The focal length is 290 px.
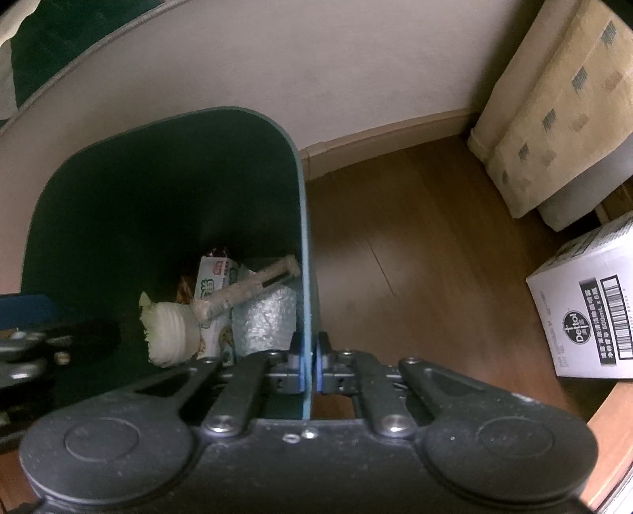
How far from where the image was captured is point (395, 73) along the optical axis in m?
0.313

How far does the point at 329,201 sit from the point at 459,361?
0.324m

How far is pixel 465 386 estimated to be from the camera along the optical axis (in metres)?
0.067

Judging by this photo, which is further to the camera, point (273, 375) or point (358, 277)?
point (358, 277)

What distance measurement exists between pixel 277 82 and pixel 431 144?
0.336 m

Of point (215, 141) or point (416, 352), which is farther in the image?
point (416, 352)

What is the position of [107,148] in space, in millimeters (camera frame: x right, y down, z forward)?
(-139, -81, 162)

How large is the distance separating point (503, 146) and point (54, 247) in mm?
607

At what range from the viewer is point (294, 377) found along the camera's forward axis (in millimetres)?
94

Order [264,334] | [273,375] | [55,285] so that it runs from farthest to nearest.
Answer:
[264,334] → [55,285] → [273,375]

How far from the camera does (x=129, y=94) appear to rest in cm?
19.7

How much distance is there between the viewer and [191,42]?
7.12 inches

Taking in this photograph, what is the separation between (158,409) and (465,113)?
1.990 feet

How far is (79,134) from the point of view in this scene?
0.655ft

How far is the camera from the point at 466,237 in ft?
1.402

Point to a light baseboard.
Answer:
(388, 140)

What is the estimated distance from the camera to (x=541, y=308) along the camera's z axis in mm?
376

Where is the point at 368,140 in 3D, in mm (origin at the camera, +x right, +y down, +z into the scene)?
(104, -192, 425)
